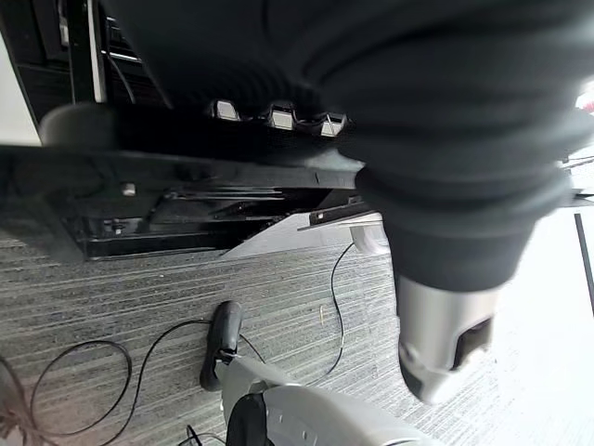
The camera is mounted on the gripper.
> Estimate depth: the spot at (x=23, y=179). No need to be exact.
4 inches
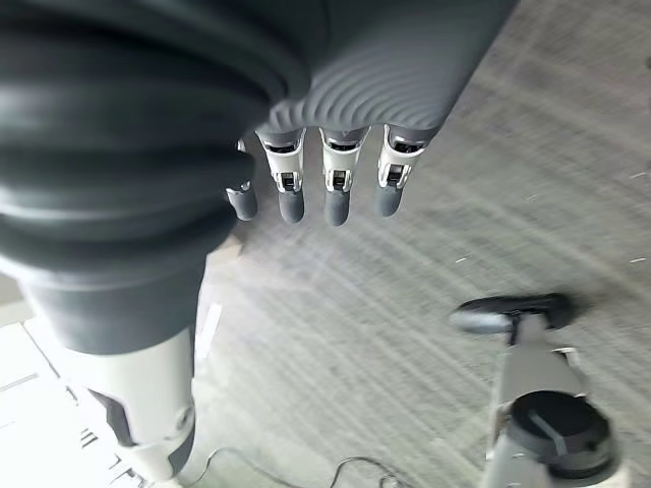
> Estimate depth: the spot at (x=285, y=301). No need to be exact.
40 inches
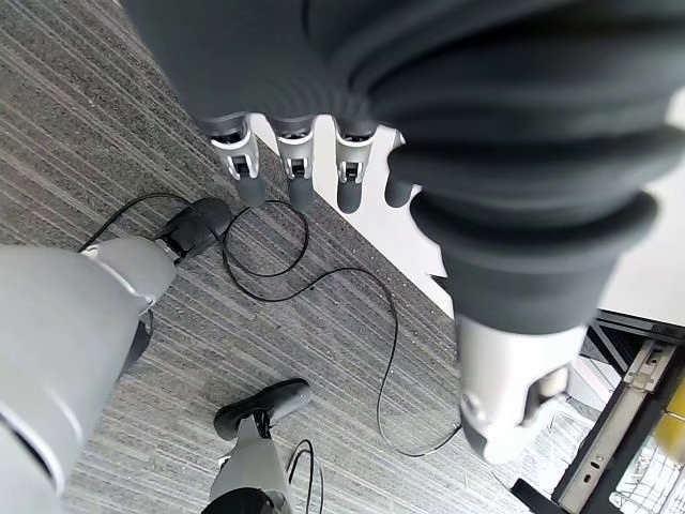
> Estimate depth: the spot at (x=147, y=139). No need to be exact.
22 inches
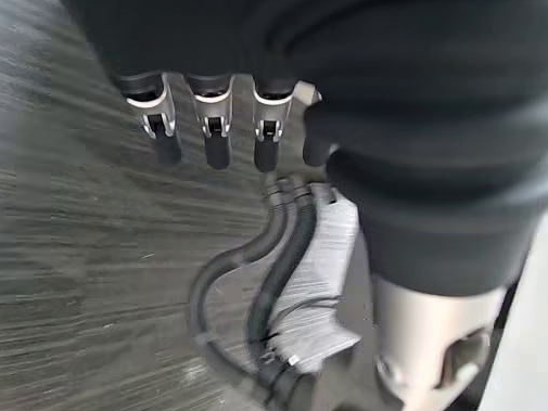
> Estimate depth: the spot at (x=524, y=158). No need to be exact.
2 inches
